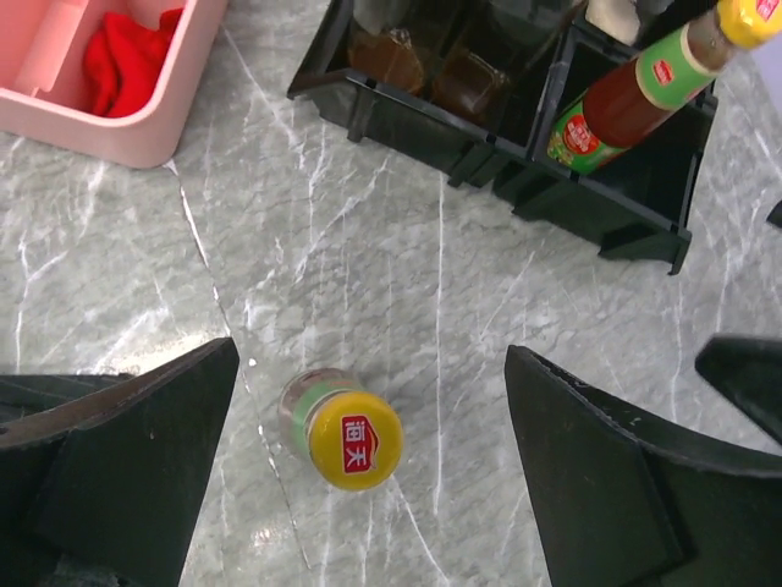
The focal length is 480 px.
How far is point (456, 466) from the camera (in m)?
0.362
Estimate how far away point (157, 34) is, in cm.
31.8
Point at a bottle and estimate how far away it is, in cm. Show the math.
Location: (637, 97)
Opposite edges: (642, 51), (684, 104)
Apparent span = √((684 − 642)² + (104 − 51)²) = 68 px
Physical span ≈ 4.1 cm
Depth = focal length × physical span ÷ apparent span = 480 × 4.1 ÷ 68 = 28.9 cm
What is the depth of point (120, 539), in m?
0.086
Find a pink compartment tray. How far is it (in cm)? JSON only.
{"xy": [44, 33], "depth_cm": 33.9}
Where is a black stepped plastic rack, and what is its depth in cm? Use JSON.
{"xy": [628, 208], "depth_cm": 33.8}
